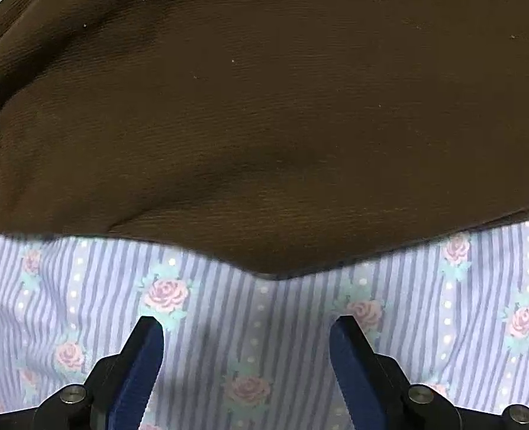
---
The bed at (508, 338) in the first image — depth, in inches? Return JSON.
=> {"answer_in": 6.4}
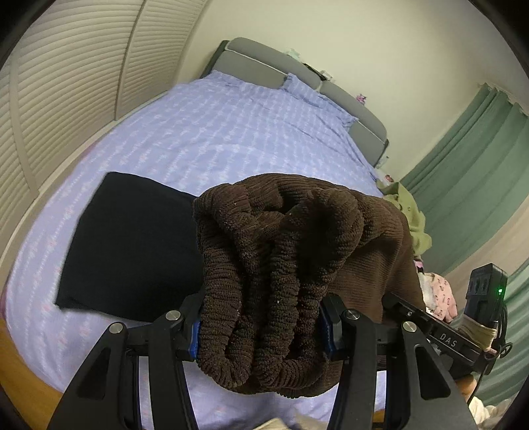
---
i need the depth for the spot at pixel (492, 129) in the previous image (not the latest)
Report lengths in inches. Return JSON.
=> {"answer_in": 6.3}
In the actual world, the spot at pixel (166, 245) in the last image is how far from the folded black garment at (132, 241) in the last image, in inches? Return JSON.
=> {"answer_in": 2.5}
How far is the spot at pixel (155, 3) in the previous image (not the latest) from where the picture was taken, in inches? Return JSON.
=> {"answer_in": 6.2}
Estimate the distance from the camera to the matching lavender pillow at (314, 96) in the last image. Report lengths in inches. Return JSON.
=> {"answer_in": 54.4}
